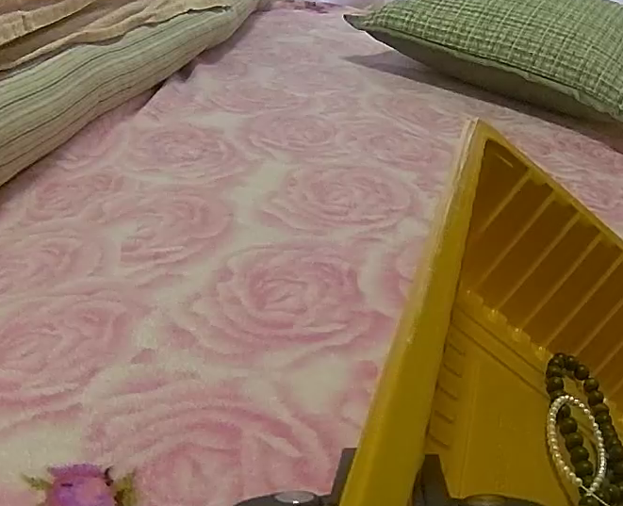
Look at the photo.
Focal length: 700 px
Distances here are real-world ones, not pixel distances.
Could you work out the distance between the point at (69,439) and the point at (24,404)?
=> around 4 cm
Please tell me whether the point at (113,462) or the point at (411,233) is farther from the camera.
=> the point at (411,233)
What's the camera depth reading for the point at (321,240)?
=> around 52 cm
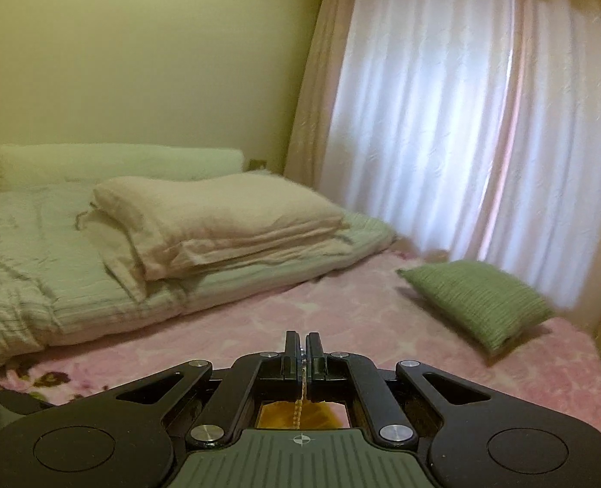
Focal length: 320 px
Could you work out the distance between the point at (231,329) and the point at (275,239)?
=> around 29 cm
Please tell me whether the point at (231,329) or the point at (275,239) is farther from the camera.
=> the point at (275,239)
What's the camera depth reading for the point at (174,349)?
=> around 56 cm
